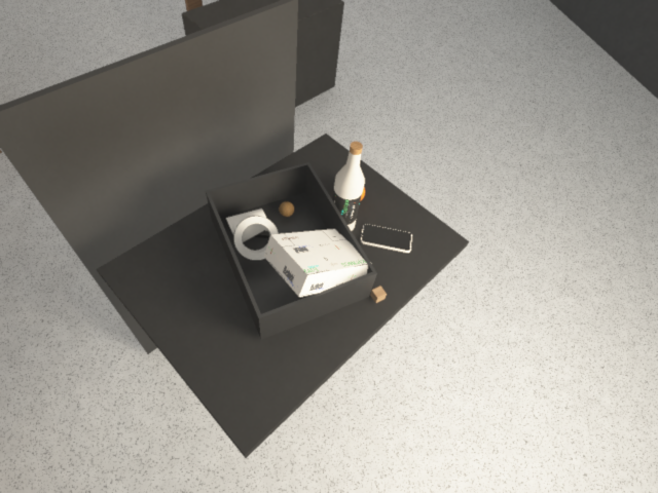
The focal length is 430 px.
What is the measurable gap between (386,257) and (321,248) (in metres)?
0.251

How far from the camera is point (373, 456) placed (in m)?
1.769

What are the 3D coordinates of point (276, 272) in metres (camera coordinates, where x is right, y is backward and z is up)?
(-0.141, -1.144, -0.070)

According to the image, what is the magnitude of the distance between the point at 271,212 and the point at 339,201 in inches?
9.14

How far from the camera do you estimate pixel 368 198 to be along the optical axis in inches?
52.22

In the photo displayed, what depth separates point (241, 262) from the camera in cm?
115.2

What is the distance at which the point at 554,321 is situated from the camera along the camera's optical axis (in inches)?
86.80

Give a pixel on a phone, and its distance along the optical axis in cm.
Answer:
(387,237), 123.7 cm

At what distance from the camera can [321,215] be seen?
1249mm

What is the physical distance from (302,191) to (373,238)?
0.264 metres

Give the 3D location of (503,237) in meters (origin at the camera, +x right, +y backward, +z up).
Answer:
(1.011, -2.491, 0.051)

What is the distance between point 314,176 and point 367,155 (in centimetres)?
165.5

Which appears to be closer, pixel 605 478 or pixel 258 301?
pixel 258 301

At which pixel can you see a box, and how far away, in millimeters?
(314, 260), 975 millimeters

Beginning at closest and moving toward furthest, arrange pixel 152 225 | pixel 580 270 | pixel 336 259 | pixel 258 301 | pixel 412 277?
pixel 336 259, pixel 258 301, pixel 412 277, pixel 152 225, pixel 580 270

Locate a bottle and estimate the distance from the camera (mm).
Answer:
(350,186), 1083 mm

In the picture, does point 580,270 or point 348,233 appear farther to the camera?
point 580,270

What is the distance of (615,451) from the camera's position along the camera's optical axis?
6.124 ft

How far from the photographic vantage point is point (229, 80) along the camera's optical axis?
1251mm

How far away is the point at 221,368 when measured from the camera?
990 mm
